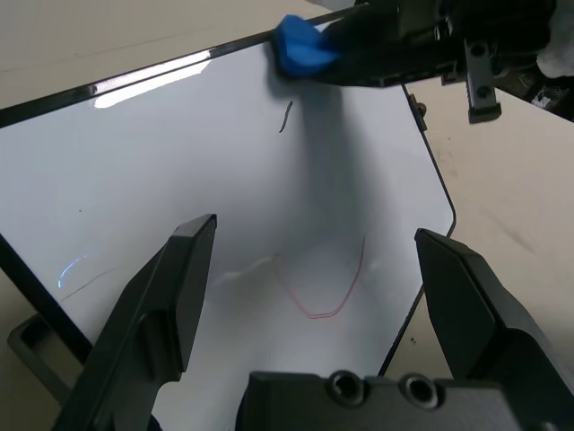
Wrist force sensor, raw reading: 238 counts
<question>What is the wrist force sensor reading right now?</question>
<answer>238 counts</answer>
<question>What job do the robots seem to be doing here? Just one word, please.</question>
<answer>Wiping</answer>
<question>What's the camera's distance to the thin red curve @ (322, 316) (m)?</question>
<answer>0.186 m</answer>
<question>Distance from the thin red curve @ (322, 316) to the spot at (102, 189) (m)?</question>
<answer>0.122 m</answer>
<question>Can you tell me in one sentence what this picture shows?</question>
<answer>A gripper's dark jaws frame a dark-edged whiteboard with a thin red curve and a few other marks on it, while a black robotic arm holds something blue near the board's top edge.</answer>
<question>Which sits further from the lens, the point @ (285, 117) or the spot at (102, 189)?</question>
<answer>the point @ (285, 117)</answer>
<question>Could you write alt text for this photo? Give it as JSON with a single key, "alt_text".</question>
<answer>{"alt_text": "Gripper view of a whiteboard with a red curve and a dark stroke, as a black robotic arm holds a blue object near its top edge"}</answer>
